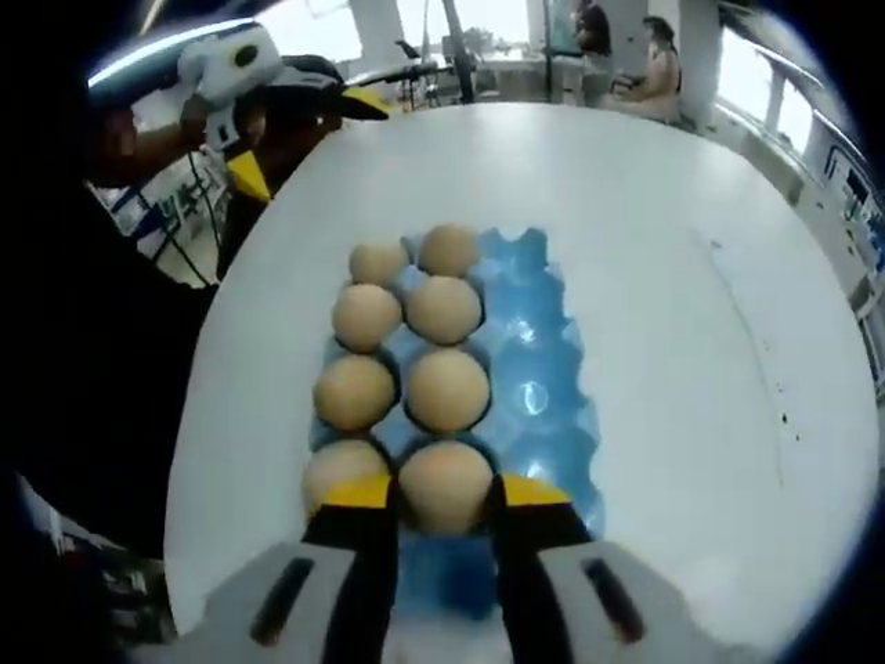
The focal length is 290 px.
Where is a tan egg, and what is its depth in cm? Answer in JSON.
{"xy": [447, 393], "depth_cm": 12.1}
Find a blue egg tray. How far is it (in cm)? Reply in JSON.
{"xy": [535, 432], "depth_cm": 13.3}
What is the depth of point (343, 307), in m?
0.154
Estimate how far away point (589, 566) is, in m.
0.045
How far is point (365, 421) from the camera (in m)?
0.130
